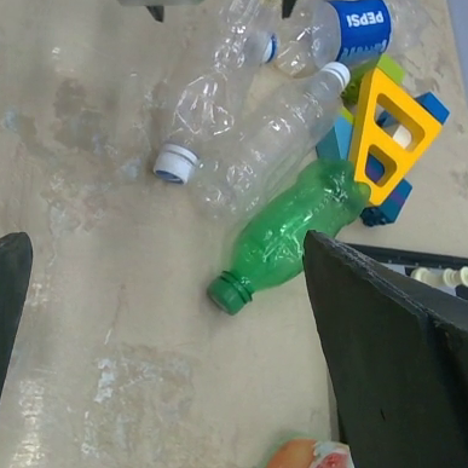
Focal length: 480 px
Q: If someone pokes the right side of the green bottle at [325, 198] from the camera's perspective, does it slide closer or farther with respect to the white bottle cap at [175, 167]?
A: closer
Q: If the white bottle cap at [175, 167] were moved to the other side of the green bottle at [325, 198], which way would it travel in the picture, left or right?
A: right
